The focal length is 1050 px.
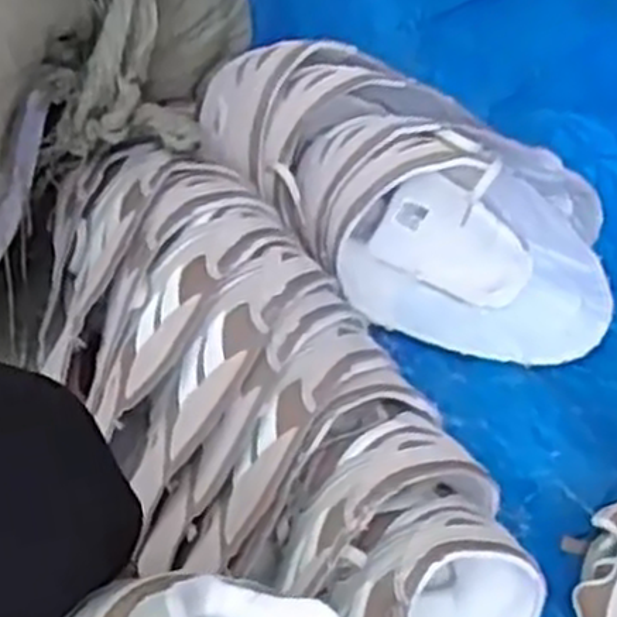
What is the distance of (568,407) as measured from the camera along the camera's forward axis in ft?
2.848

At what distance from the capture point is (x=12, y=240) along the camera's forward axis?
76.8 cm

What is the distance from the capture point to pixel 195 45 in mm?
853

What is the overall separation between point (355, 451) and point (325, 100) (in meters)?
0.314

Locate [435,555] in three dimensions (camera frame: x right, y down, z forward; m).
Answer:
(0.075, 0.146, 0.615)

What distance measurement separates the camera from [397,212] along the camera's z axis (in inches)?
34.84

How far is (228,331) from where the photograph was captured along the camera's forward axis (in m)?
0.705

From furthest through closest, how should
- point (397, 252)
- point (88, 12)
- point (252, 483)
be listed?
point (397, 252) → point (88, 12) → point (252, 483)

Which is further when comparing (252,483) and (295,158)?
(295,158)

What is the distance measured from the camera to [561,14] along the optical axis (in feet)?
3.891

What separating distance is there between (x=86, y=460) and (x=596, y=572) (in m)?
0.442

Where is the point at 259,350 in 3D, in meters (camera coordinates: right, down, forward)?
(-0.032, 0.028, 0.692)

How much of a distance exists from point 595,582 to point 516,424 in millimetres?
194

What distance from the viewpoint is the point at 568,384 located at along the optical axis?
0.882 meters

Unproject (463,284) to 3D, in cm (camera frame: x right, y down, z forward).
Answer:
(13.2, -2.0, 90.3)

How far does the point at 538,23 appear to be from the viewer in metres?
1.174

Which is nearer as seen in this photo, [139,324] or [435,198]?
[139,324]

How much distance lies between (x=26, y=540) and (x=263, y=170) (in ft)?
1.856

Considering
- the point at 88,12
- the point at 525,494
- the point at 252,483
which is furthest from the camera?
the point at 525,494

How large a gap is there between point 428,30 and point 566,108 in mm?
175

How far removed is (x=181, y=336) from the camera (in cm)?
70.5

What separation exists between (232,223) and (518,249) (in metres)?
0.264

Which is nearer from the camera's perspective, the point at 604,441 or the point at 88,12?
the point at 88,12
